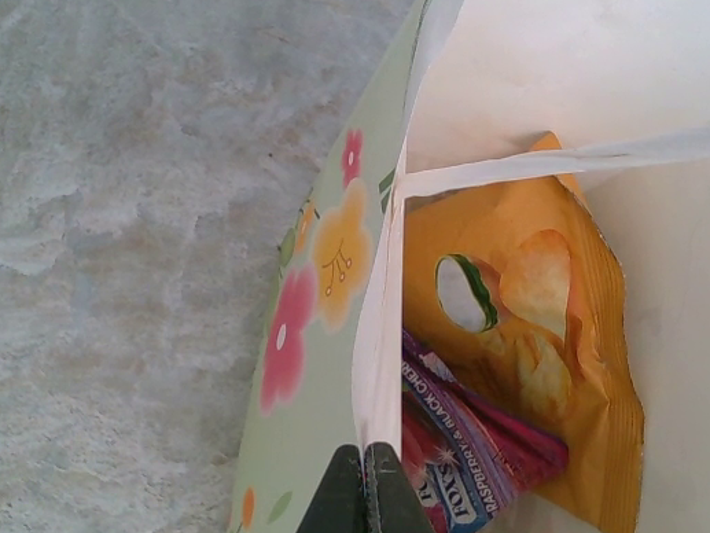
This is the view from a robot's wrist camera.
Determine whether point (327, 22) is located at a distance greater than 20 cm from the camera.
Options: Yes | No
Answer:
Yes
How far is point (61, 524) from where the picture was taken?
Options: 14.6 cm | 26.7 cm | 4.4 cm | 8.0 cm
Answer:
26.7 cm
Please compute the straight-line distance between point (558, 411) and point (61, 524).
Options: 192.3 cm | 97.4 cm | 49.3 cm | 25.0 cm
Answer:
25.0 cm
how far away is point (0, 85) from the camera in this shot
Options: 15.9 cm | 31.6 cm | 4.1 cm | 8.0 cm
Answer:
31.6 cm
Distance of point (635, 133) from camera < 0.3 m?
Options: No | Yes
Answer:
Yes
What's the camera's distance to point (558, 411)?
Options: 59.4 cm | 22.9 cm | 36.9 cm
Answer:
22.9 cm
